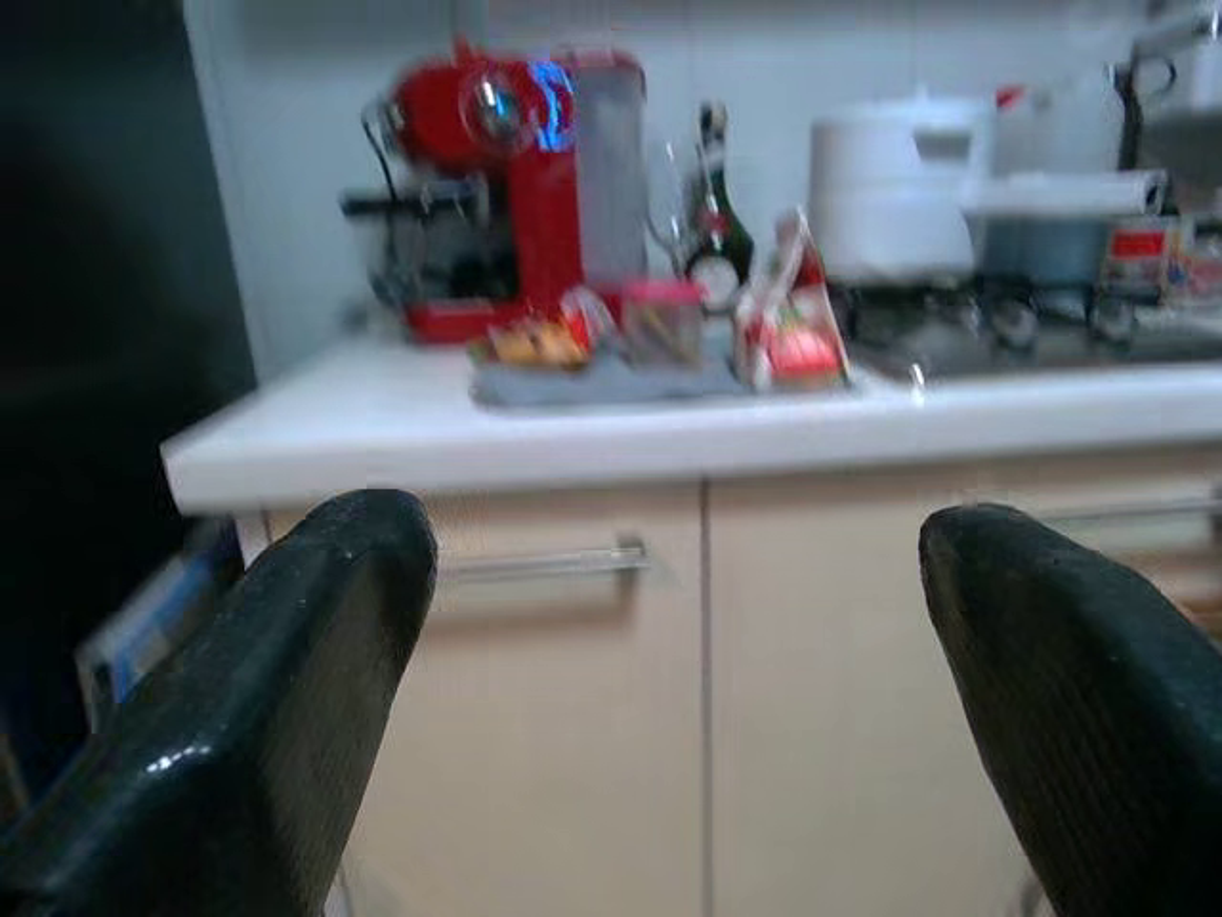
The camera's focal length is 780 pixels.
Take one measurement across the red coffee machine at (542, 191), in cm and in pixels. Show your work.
Actual span: about 26.6 cm
Edges: (393, 194), (641, 190)
Span in pixels = sqrt((641 - 393)^2 + (194 - 190)^2) = 248 px
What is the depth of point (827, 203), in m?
0.819
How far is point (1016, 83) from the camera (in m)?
0.977
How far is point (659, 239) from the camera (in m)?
0.892
